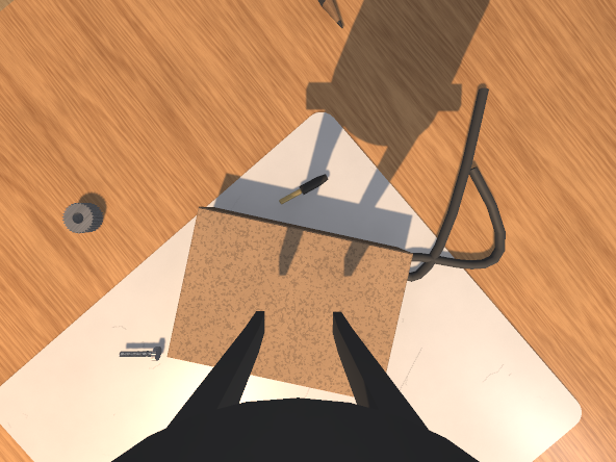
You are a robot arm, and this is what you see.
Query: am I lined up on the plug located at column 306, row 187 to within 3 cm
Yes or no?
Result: no
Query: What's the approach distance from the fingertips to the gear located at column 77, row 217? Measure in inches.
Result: 2.2
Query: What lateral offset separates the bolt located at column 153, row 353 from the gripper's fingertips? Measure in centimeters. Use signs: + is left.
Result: 10.6
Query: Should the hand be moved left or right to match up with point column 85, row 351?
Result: left
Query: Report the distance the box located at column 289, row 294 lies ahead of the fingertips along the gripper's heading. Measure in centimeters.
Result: 2.9
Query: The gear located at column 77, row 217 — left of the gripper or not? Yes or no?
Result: yes
